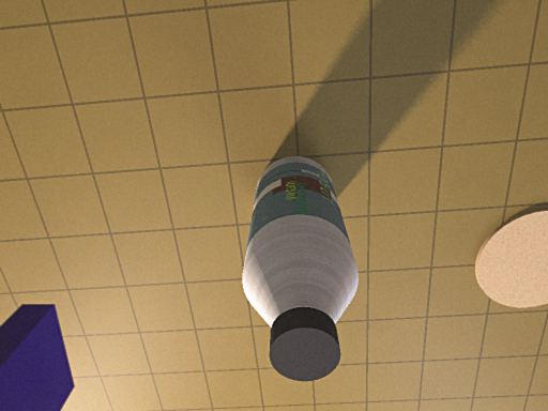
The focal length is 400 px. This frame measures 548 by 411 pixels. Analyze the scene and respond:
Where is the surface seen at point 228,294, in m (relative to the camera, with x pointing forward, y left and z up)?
(0.371, 0.042, -0.083)

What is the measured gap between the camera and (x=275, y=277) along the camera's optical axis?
19.1 centimetres

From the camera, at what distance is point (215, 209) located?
33.4 cm

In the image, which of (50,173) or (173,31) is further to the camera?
(50,173)

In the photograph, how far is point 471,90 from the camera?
0.29 metres

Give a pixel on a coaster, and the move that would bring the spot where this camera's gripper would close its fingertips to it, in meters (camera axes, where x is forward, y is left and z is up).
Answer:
[516, 261], offset (0.268, -0.199, -0.022)

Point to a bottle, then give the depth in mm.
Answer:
[300,267], 190 mm

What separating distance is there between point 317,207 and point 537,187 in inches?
8.15

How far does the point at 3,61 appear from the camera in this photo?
0.29m

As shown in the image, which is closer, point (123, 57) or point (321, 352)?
point (321, 352)

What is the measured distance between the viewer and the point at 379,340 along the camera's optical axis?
1.279ft

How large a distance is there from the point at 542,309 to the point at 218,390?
1.073ft

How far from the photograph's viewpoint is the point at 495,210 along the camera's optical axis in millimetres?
329

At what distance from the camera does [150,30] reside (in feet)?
0.91

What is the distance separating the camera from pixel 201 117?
0.30 metres

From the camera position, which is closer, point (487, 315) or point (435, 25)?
point (435, 25)

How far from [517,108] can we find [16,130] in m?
0.38

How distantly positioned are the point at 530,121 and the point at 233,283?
273mm

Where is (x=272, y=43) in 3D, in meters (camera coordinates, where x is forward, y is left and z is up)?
(0.279, 0.001, 0.114)
